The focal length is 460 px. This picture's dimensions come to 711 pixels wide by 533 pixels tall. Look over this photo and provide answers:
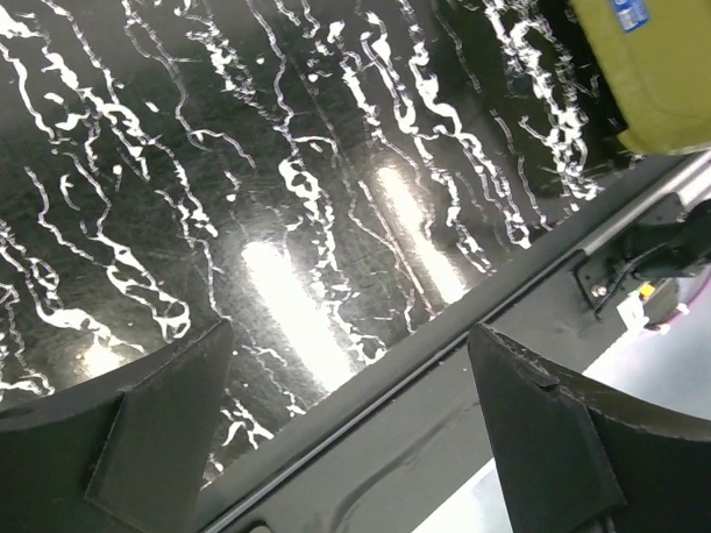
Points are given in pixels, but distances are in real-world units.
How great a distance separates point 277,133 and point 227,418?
0.828ft

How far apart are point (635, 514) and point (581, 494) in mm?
14

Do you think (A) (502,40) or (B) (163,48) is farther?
(A) (502,40)

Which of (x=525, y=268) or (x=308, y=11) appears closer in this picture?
(x=308, y=11)

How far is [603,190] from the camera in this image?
0.543 meters

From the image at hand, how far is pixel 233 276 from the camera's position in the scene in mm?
389

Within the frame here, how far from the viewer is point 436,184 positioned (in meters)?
0.462

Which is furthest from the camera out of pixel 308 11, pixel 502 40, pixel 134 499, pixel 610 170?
pixel 610 170

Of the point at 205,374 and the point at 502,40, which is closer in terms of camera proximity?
the point at 205,374

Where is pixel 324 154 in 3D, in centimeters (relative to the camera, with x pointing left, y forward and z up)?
(2.9, 42.1, 10.4)

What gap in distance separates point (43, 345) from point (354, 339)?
0.821 ft

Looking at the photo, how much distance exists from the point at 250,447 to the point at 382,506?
5.58 inches

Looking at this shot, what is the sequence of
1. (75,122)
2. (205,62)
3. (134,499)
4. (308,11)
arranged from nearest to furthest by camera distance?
(134,499) → (75,122) → (205,62) → (308,11)

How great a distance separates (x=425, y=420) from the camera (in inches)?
17.56

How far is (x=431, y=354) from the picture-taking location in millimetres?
458

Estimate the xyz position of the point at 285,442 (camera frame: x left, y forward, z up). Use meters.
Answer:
(0.062, 0.401, -0.158)

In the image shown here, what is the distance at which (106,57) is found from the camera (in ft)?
1.184

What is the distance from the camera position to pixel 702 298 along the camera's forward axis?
0.598 m

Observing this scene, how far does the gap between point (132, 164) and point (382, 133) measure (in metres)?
0.225

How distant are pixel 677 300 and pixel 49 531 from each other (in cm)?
68.8

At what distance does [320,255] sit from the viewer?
0.417m

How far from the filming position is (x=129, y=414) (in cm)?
8.2

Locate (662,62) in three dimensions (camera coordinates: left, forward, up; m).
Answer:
(-0.308, 0.453, 0.205)
